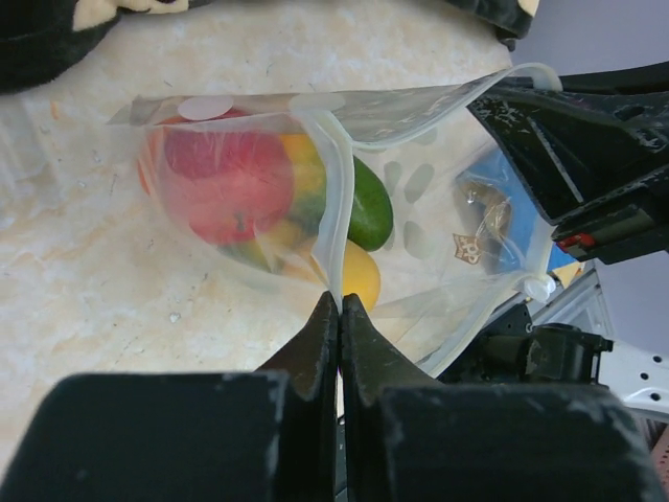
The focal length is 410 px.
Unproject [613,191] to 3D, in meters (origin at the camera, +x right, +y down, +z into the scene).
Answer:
(0.113, -0.025, 0.167)

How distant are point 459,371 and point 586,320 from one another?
1.080 feet

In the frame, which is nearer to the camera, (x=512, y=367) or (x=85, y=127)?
(x=85, y=127)

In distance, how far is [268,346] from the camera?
389mm

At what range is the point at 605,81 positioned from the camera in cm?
17.1

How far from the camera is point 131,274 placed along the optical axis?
0.333m

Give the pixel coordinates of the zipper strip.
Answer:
(332,200)

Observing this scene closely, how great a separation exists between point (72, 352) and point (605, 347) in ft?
1.571

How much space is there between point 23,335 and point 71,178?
4.80 inches

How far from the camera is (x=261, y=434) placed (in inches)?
1.24

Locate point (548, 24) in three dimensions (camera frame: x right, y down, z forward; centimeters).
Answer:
(31.4, -34.2, 60.8)

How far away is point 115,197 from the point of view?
0.331 metres

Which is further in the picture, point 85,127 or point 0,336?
point 85,127

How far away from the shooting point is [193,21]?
0.375 meters

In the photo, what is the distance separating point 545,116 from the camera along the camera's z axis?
0.176 meters

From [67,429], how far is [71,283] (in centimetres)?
33.5

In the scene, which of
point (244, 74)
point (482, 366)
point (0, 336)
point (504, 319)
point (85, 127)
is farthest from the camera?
point (504, 319)

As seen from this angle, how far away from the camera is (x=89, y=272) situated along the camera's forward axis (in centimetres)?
31.8
